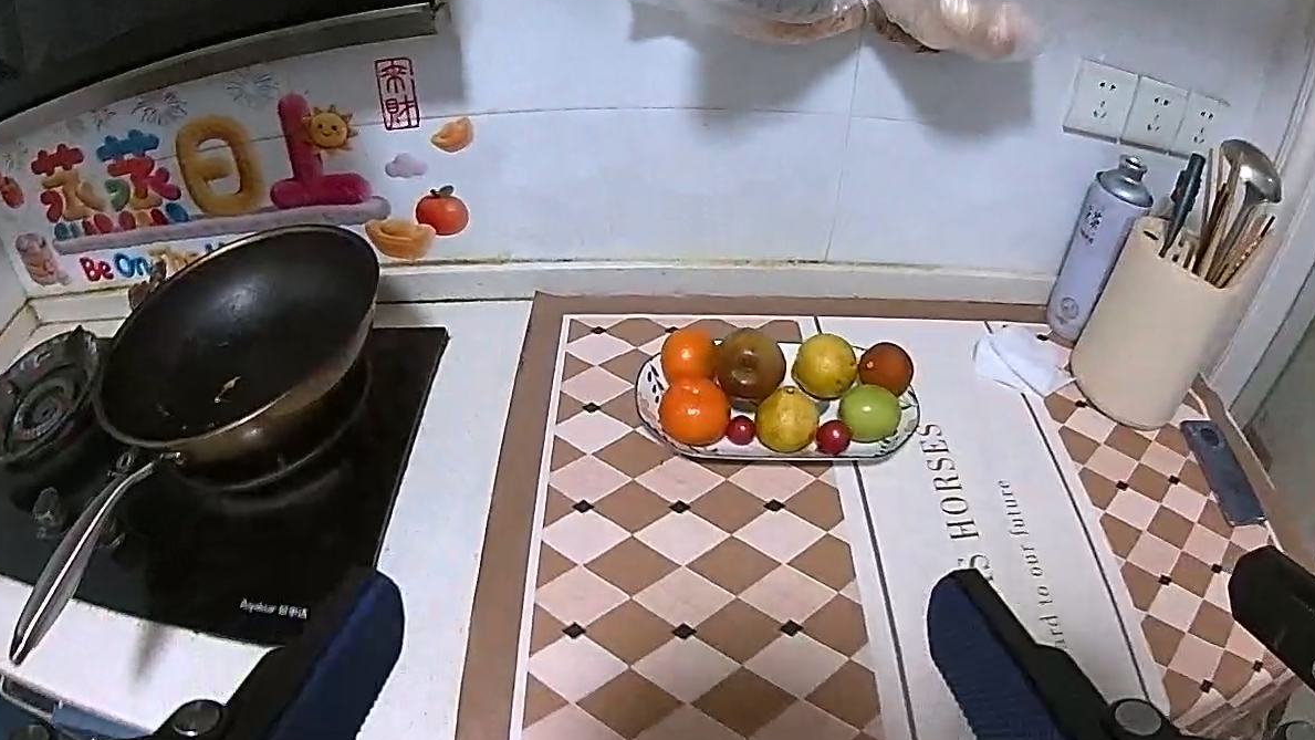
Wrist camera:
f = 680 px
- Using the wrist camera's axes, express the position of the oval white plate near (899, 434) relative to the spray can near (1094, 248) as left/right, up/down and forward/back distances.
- left: 11.2 inches; down: 8.1 inches; back: 2.3 inches
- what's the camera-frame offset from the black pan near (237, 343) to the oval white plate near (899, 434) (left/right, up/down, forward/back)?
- right: 26.6 inches; down: 3.5 inches; back: 0.1 inches
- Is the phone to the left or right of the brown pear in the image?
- right
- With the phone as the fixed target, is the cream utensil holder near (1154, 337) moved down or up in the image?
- down
